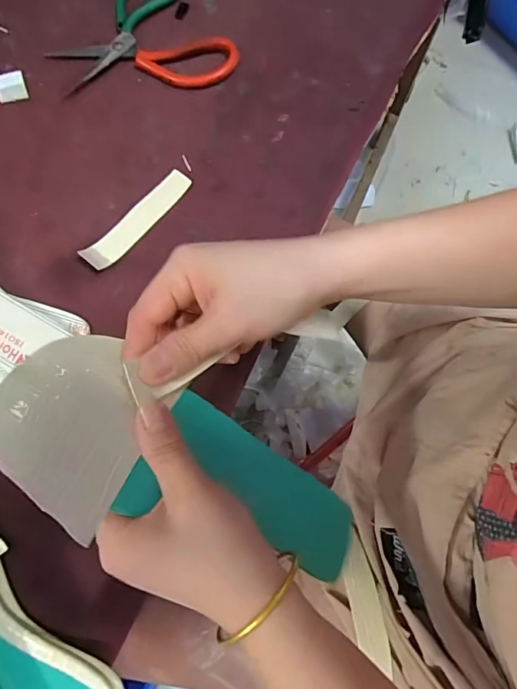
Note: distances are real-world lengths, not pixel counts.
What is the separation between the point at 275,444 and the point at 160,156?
600 millimetres

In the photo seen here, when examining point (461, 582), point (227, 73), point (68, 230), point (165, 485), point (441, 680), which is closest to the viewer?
point (165, 485)

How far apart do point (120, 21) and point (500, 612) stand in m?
0.601

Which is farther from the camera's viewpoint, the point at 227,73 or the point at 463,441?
the point at 227,73

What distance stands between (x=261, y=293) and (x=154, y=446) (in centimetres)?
9.7

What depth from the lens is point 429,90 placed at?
1.282 metres

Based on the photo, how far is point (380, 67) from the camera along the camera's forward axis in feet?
1.497

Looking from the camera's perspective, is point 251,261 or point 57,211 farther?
point 57,211

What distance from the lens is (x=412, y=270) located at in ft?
0.841

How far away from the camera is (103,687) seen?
0.271 meters

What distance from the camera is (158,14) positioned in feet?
1.529

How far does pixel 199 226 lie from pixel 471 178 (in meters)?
1.101

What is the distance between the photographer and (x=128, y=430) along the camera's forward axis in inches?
9.28

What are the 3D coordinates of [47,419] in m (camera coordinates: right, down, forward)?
(-0.103, 0.037, 0.215)

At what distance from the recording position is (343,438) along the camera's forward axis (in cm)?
83.5

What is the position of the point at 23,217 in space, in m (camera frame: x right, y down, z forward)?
(-0.215, -0.117, 0.403)

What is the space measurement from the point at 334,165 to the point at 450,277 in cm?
21.9

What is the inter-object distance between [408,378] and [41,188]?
0.405 meters

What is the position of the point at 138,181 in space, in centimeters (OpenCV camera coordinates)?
(-11.2, -15.2, 40.9)

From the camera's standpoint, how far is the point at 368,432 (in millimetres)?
450

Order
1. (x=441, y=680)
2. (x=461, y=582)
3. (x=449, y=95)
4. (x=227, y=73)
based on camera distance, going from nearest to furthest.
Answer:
(x=461, y=582)
(x=441, y=680)
(x=227, y=73)
(x=449, y=95)

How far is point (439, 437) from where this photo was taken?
33.6 cm

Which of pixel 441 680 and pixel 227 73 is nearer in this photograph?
pixel 441 680
